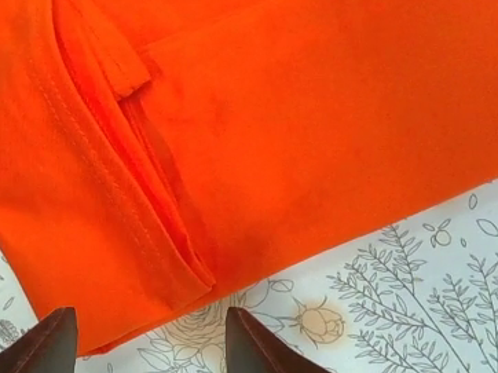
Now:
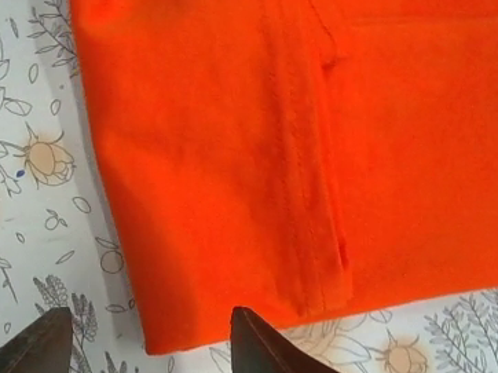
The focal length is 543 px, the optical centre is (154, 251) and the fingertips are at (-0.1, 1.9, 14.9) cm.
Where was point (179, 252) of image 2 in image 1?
[67, 281]
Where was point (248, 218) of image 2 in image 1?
[102, 239]
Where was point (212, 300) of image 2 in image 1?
[98, 310]
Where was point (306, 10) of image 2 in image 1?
[92, 56]
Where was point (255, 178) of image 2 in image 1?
[94, 208]
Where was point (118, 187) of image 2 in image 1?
[4, 243]
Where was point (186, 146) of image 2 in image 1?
[35, 198]
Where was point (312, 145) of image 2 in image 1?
[120, 170]
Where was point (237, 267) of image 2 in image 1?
[107, 281]
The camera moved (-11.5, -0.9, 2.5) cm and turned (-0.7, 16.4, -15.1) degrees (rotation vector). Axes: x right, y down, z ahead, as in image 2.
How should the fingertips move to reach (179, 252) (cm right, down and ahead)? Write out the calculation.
In image 1: (67, 281)
Lens distortion: small
Without the rotation = (67, 281) rotated by (0.7, -16.4, 15.1) degrees = (-108, 229)
Disparity in x = -108 − 179 = -287 px
Pixels from centre = -108 − 154 = -262 px
Depth = (focal length × move right − pixels from centre × move ahead) / disparity = (543 × (-11.5) − (-262) × 2.5) / (-287) = (-6244.5 − (-655)) / (-287) = -5589.5 / (-287) = 19.5 cm
Right of the camera = (x − centre x) × depth / focal length = (179 − 154) × 19.5 / 543 = 0.9 cm
Down from the camera = (y − centre y) × depth / focal length = (252 − 251) × 19.5 / 543 = 0.0 cm
From the fingertips = (right, down, depth) − fingertips = (0.9, 0.0, 19.5) − (-0.1, 1.9, 14.9) = (1.0, -1.9, 4.6) cm
Between the fingers? no
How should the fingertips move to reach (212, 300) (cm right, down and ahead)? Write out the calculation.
In image 1: (98, 310)
Lens distortion: small
Without the rotation = (98, 310) rotated by (0.7, -16.4, 15.1) degrees = (-81, 268)
Disparity in x = -81 − 212 = -293 px
Pixels from centre = -81 − 154 = -235 px
Depth = (focal length × move right − pixels from centre × move ahead) / disparity = (543 × (-11.5) − (-235) × 2.5) / (-293) = (-6244.5 − (-587.5)) / (-293) = -5657 / (-293) = 19.3 cm
Right of the camera = (x − centre x) × depth / focal length = (212 − 154) × 19.3 / 543 = 2.1 cm
Down from the camera = (y − centre y) × depth / focal length = (300 − 251) × 19.3 / 543 = 1.7 cm
From the fingertips = (right, down, depth) − fingertips = (2.1, 1.7, 19.3) − (-0.1, 1.9, 14.9) = (2.2, -0.2, 4.4) cm
Between the fingers? no
